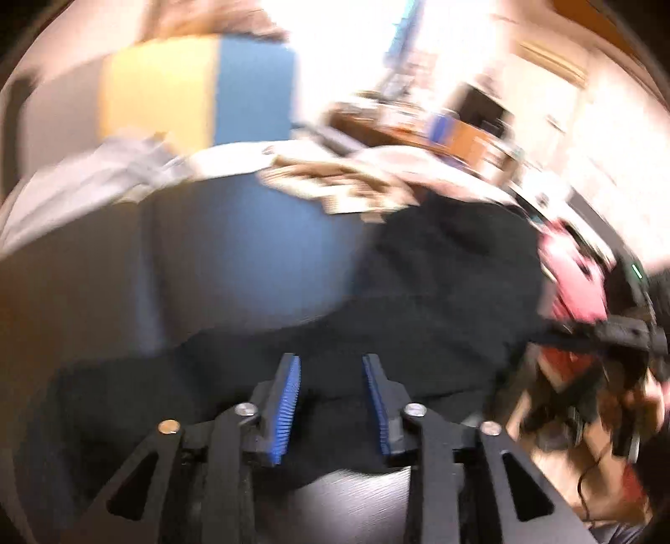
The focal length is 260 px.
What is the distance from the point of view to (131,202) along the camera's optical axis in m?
0.300

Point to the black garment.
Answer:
[439, 285]

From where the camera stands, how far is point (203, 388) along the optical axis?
0.164 m

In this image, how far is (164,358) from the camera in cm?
17.0

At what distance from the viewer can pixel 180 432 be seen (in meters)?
0.061

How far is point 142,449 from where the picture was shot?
50 mm

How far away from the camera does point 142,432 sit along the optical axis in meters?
0.125

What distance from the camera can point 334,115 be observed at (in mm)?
1192

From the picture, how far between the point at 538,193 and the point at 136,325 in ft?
9.830

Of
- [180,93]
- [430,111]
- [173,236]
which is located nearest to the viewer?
[173,236]

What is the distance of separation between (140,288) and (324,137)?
845mm

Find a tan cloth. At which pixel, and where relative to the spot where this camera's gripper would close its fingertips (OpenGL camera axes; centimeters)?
(335, 184), offset (1.1, 22.1, -29.0)

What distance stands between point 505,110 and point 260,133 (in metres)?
2.418

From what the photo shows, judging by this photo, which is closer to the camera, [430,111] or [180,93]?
[180,93]

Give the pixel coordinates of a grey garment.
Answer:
(84, 180)

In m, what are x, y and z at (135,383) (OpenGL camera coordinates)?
(-0.148, -0.070, -0.146)

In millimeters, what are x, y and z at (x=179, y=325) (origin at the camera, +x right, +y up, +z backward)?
(-128, -29, -194)

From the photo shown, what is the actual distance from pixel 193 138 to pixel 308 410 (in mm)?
915

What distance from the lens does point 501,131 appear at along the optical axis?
1.649m

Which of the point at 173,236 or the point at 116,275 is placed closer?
the point at 116,275

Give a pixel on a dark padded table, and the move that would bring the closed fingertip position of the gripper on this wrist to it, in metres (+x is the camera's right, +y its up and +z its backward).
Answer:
[234,251], offset (-0.106, 0.079, -0.143)
